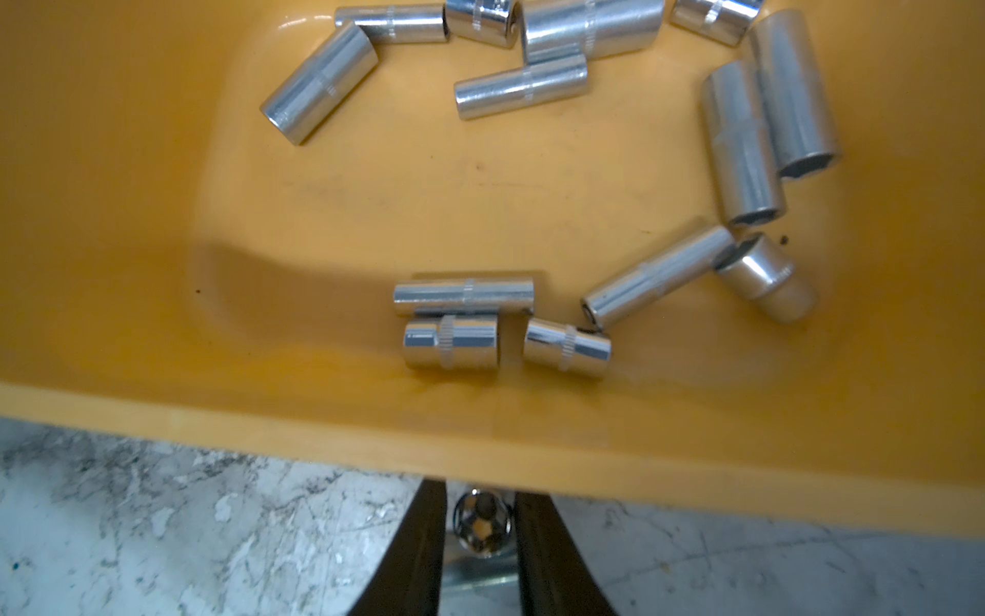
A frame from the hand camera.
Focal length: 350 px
Question: the 3d offset from hand to the long chrome socket at 672,268 in hand frame
Reply in plain English.
Answer: Shift 5.8 cm to the right, 4.9 cm up and 3.6 cm forward.

